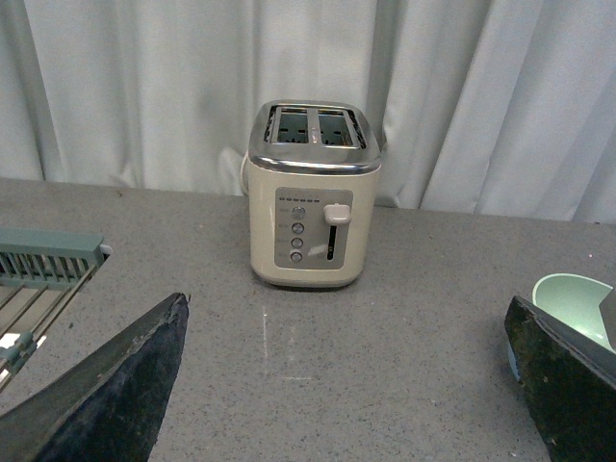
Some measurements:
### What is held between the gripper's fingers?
Nothing.

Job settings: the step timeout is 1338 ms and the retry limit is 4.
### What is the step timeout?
The step timeout is 1338 ms.

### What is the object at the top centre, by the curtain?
It is a cream and silver toaster.

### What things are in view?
Toaster, slotted rack, pale green bowl, grey table, white curtain, gripper fingers.

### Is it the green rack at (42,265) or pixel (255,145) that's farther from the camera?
green rack at (42,265)

